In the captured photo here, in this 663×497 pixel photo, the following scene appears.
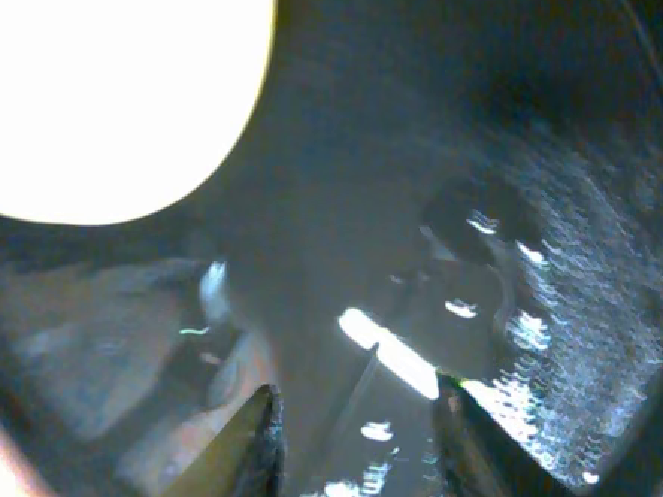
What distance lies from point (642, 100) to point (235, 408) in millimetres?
203

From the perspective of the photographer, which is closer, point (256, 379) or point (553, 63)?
point (553, 63)

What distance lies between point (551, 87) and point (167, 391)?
211mm

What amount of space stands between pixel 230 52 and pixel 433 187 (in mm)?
86

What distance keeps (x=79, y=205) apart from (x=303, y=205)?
0.286 feet

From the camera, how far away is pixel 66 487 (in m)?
0.270

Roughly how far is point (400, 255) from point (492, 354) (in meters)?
0.051

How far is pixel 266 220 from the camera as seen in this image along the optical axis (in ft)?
0.641

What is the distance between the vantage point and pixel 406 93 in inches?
6.61

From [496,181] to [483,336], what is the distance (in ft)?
0.194

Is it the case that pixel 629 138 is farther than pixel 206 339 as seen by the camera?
No

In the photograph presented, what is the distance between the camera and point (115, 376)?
247 millimetres

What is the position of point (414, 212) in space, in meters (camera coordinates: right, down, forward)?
(0.031, -0.013, 0.179)

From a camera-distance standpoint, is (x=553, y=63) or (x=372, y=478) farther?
(x=372, y=478)

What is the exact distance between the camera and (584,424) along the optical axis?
0.178 m

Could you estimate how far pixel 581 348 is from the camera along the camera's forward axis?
171 millimetres

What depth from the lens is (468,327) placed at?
0.183 metres

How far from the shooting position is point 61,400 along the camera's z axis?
265 mm

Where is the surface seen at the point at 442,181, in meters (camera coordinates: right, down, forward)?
(0.040, -0.024, 0.172)

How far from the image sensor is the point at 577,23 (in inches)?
5.72

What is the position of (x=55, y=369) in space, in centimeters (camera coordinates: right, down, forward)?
(-14.6, 6.4, 26.0)
